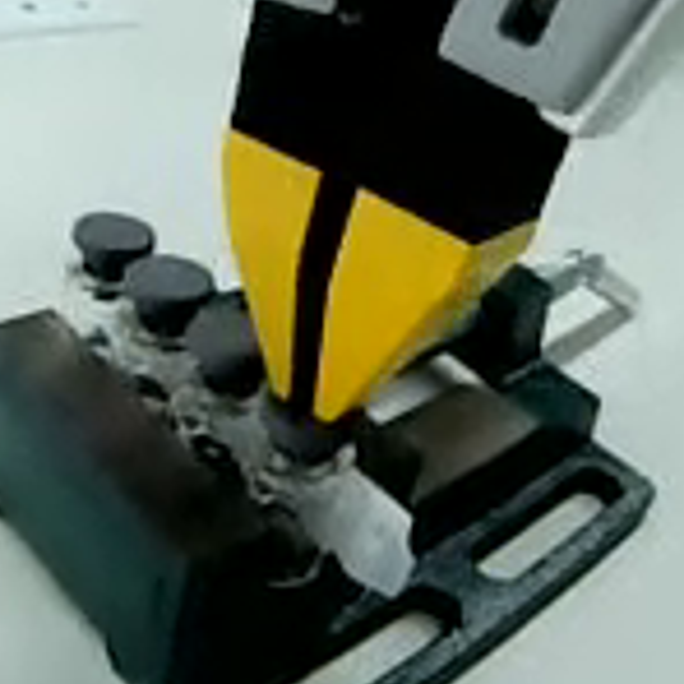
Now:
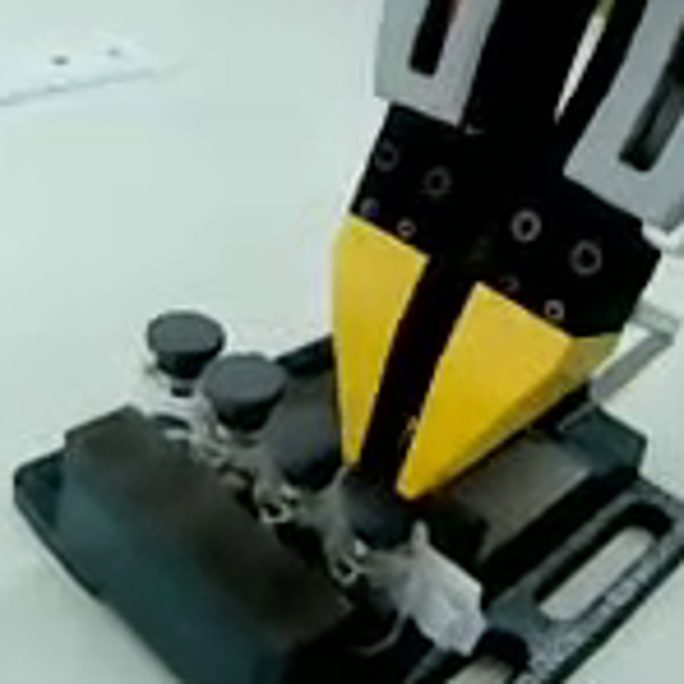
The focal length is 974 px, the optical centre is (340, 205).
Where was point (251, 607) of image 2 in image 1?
[157, 525]
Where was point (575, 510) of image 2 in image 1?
[520, 466]
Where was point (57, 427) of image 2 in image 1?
out of view
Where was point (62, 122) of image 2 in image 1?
[23, 64]
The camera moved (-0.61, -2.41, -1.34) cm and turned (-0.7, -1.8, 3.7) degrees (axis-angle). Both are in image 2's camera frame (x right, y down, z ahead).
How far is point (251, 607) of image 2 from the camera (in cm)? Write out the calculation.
In image 1: (157, 525)
Lens distortion: too large to triangulate
Estimated depth ≈ 18.6 cm
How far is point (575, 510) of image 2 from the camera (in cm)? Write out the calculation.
In image 1: (520, 466)
Lens distortion: too large to triangulate
Estimated depth ≈ 25.7 cm
